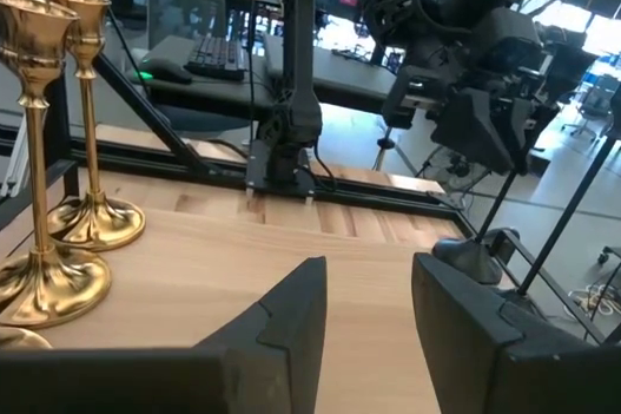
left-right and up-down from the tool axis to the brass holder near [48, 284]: 17.5 cm to the left, then 6.3 cm down
